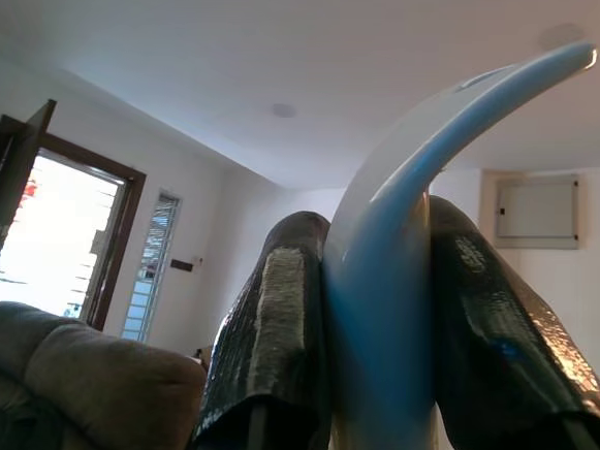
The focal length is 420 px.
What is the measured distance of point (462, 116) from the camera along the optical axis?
61 millimetres

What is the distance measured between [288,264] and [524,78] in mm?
46

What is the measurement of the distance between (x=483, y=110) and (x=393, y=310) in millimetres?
33

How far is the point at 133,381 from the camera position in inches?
34.18

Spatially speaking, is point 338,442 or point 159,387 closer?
point 338,442

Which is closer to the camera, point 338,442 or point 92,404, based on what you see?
point 338,442

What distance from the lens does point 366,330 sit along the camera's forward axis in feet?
0.22

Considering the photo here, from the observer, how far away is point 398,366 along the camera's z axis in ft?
0.22

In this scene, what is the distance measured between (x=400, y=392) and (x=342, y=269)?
0.075 feet

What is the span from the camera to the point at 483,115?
6.1 cm

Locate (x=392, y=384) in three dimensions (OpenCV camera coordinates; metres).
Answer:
(0.015, 0.026, 0.069)

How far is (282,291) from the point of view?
6.5 centimetres

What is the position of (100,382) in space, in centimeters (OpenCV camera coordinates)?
(-41.8, 33.0, 89.5)

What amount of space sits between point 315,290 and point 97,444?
0.95 meters

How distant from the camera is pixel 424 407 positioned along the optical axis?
0.07 m

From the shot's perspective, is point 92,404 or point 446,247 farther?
point 92,404

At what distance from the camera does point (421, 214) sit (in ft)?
0.22

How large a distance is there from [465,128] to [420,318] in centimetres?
3.0

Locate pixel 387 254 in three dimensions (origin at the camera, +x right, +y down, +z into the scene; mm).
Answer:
(14, 4, 65)

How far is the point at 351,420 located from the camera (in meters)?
0.07
